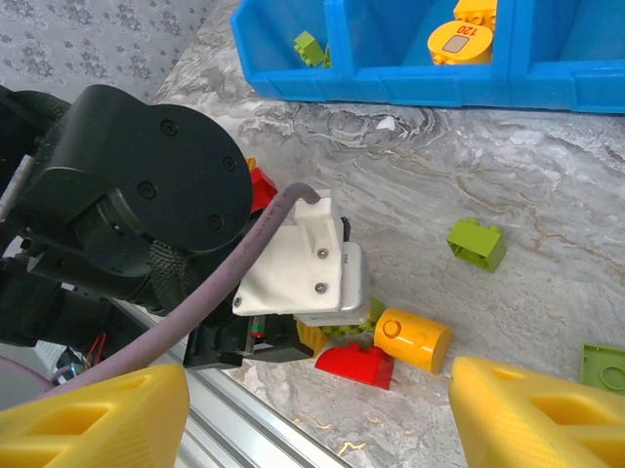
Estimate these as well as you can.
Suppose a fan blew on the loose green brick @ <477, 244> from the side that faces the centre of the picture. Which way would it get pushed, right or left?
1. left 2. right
2. right
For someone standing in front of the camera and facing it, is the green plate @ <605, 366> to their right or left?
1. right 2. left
2. left
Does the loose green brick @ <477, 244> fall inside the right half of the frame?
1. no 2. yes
2. yes
